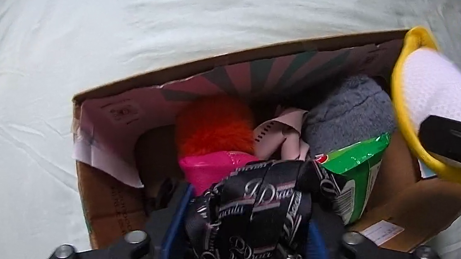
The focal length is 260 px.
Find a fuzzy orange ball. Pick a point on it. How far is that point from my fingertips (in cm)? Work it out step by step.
Where the fingertips would meet: pixel (244, 199), depth ≈ 13.1 cm
Fuzzy orange ball: pixel (216, 124), depth ≈ 18.9 cm
Forward = object depth - fingertip depth = 18.9 - 13.1 = 5.8 cm
Right of the fingertips ≈ -2.1 cm
Down from the fingertips ≈ -4.1 cm
Total distance = sqrt(forward^2 + right^2 + down^2) = sqrt(5.8^2 + (-2.1)^2 + (-4.1)^2) = 7.4 cm
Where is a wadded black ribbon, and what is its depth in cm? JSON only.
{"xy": [257, 215], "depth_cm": 8.3}
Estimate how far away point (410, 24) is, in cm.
31.2
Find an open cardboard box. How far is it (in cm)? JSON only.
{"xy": [112, 202], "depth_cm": 15.6}
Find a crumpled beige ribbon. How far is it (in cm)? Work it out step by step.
Position in the image: (282, 132)
Edge pixels: (254, 133), (300, 133)
Size in pixels = 300 - 254 = 46 px
True size ≈ 3.7 cm
Distance = focal length * true size / size in pixels = 260 * 3.7 / 46 = 20.9 cm
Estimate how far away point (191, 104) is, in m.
0.198
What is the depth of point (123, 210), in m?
0.167
